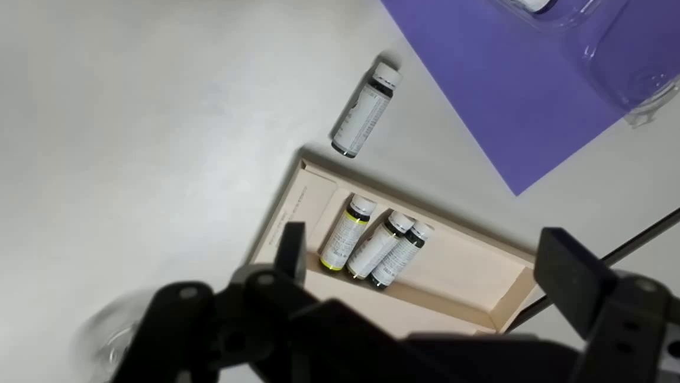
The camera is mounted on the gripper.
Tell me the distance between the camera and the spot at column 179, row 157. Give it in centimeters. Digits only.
35.6

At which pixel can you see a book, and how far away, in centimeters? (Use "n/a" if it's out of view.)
n/a

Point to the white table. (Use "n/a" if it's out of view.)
column 139, row 82

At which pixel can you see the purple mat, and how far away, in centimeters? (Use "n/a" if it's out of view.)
column 493, row 106, 38.4 cm

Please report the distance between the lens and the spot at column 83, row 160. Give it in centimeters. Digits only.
34.3

